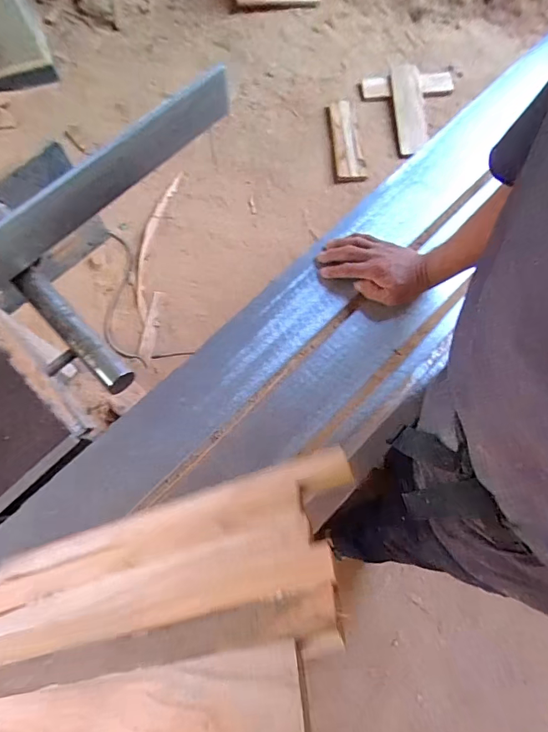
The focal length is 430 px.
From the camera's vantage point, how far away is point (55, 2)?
170.2 centimetres

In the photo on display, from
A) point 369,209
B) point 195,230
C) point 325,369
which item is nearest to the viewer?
point 325,369

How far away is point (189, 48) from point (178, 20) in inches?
3.95

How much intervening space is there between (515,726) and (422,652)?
30.7 centimetres

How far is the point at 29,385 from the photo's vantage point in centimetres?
63.7

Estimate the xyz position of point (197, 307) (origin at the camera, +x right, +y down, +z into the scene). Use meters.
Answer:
(-0.284, -0.218, 1.589)

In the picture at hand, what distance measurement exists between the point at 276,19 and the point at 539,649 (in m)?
2.38

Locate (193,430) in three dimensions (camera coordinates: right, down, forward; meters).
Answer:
(-0.115, 0.092, 0.612)

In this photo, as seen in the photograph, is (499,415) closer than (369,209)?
Yes

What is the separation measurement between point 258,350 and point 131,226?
1.31 meters

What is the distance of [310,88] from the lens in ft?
5.51

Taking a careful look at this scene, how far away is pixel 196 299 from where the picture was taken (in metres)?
1.60

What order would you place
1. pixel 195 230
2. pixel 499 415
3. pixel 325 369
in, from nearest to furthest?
pixel 499 415, pixel 325 369, pixel 195 230

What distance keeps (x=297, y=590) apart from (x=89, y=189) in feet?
2.19

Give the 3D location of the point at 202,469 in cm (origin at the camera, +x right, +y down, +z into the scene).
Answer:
(-9.9, 14.3, 59.3)

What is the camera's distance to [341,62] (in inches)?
66.44

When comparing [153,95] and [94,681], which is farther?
[153,95]

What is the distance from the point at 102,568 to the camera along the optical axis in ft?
1.53

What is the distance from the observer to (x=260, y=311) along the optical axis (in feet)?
2.20

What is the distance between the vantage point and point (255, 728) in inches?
10.85

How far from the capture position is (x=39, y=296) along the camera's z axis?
2.313 ft

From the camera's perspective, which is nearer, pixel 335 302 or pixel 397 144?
pixel 335 302

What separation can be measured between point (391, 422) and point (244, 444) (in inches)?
8.41
